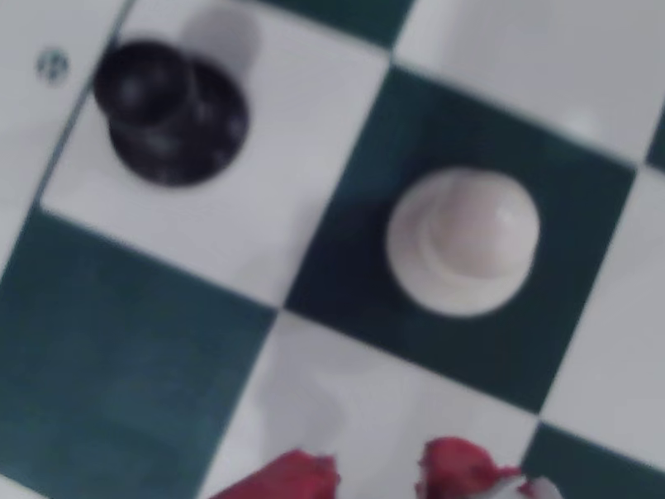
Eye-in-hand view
camera to point (483, 124) distance pls
1: 13.4 centimetres
2: 18.8 centimetres
3: 9.6 centimetres
Answer:
1
Estimate how far from the lens point (458, 382) is.
1: 2.9 centimetres
2: 6.2 centimetres
3: 13.2 centimetres
Answer:
3
how far away is point (643, 34) from the camera in this shot
1: 6.4 centimetres
2: 13.5 centimetres
3: 3.0 centimetres
Answer:
2
At what distance from the camera does point (499, 45) appear?
1: 21.4 centimetres
2: 13.5 centimetres
Answer:
2
camera to point (97, 25) distance pls
1: 6.7 centimetres
2: 13.6 centimetres
3: 9.5 centimetres
Answer:
2
